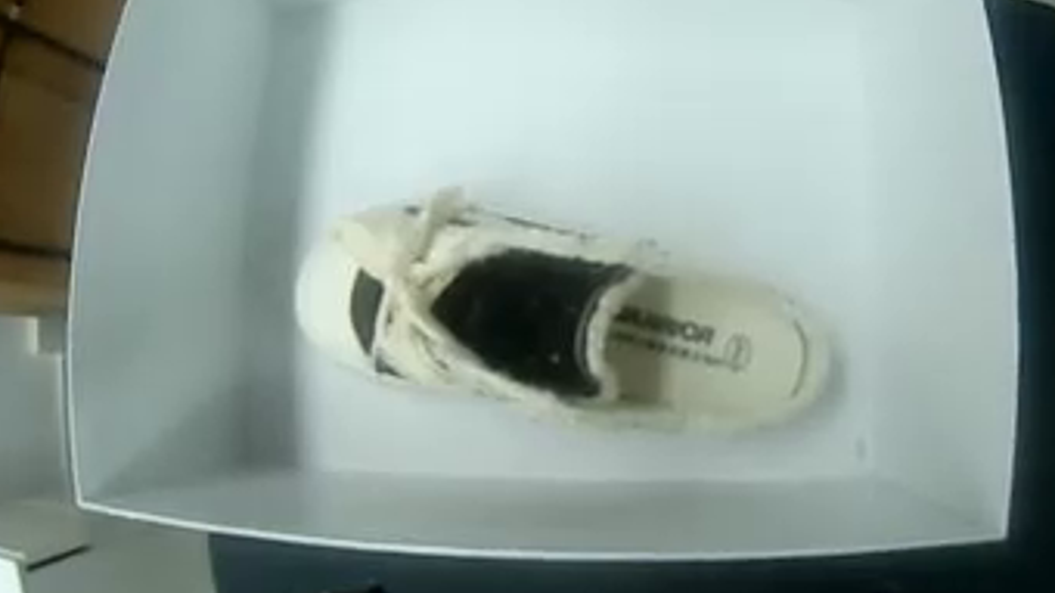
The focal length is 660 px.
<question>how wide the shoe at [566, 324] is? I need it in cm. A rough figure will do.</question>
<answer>Probably around 7 cm.</answer>
